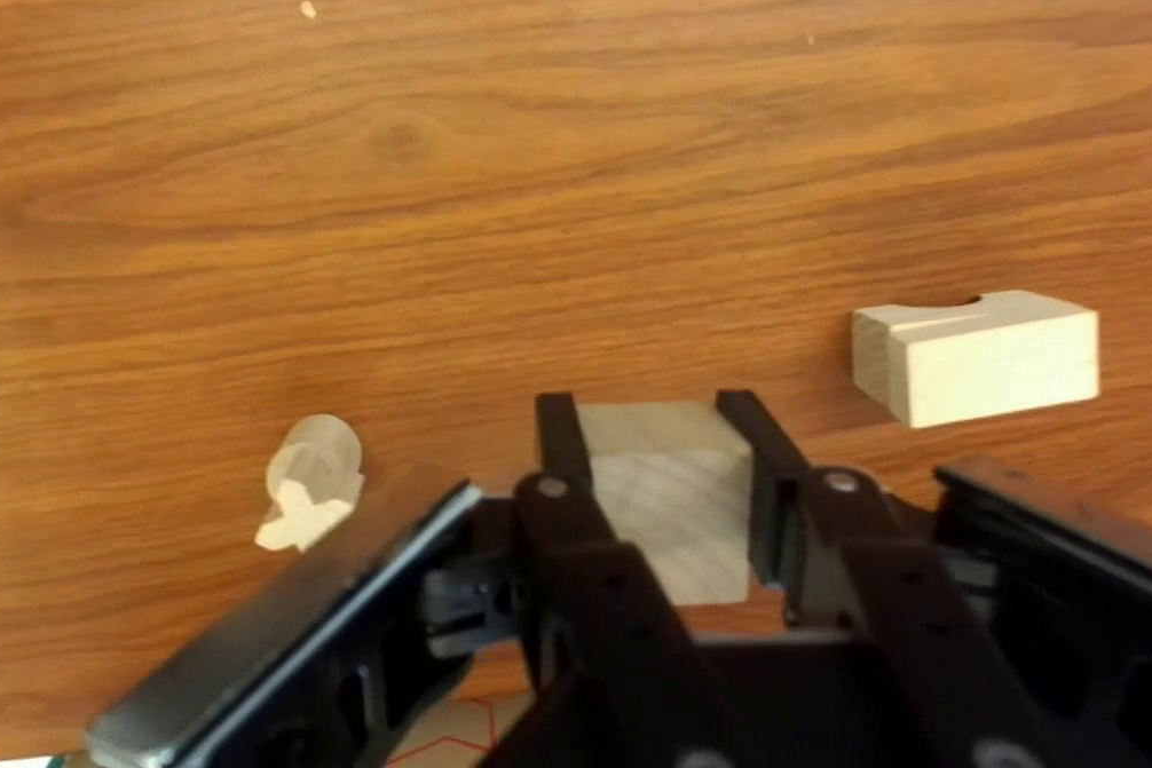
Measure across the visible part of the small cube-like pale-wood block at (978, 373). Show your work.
Physical span ≈ 4.0 cm
Endpoints: (970, 303), (983, 416)
Span in the image = sqrt((983 - 970)^2 + (416 - 303)^2) = 114 px
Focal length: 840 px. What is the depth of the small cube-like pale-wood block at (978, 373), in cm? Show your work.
Depth = focal length * physical span / span in the image = 840 * 4.0 / 114 = 29.5 cm
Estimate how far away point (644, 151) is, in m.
0.291
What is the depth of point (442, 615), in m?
0.118
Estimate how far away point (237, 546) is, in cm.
32.2
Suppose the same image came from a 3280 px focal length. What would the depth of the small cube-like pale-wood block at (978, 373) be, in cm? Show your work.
Depth = focal length * physical span / span in the image = 3280 * 4.0 / 114 = 115.1 cm
